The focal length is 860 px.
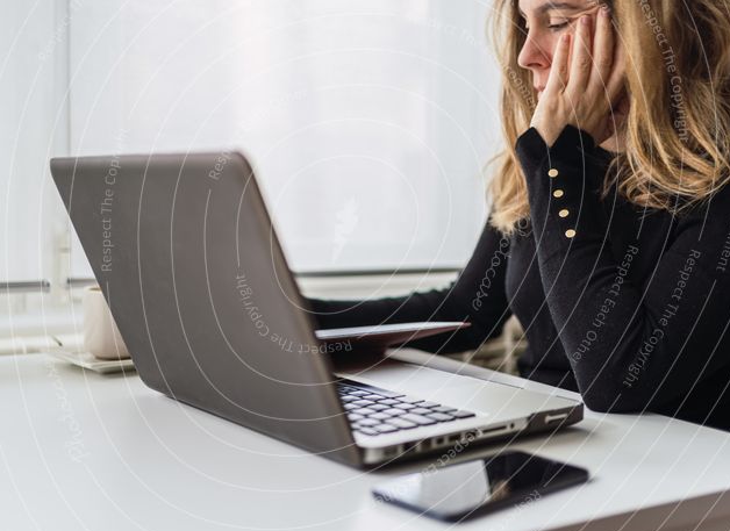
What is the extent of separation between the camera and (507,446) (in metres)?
0.62

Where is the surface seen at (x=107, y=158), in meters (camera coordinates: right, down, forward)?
(-0.19, -0.08, 0.63)

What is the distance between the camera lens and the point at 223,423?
2.26ft

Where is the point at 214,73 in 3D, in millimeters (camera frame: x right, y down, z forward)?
(-225, -286, 1271)

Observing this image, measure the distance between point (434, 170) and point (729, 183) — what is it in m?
0.75

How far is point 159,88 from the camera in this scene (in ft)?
4.03

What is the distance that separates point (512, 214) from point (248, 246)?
66 centimetres

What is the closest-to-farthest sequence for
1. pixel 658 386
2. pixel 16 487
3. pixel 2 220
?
pixel 16 487, pixel 658 386, pixel 2 220

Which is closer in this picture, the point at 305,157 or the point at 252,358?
the point at 252,358

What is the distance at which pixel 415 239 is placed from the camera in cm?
151

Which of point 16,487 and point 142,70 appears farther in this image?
point 142,70

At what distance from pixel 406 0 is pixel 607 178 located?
64cm

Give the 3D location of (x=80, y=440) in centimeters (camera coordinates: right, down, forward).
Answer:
(-22, 13, 65)

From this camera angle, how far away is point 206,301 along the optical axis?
0.61 metres

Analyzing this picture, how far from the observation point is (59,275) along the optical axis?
46.3 inches

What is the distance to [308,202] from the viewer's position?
4.58 feet

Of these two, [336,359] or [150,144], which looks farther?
[150,144]

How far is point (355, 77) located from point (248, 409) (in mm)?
891

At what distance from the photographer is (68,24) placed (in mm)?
1149

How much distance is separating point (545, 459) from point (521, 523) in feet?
0.33

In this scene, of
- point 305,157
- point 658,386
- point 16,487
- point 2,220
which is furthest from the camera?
point 305,157

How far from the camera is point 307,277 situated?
53.8 inches

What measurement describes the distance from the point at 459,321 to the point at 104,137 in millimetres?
557
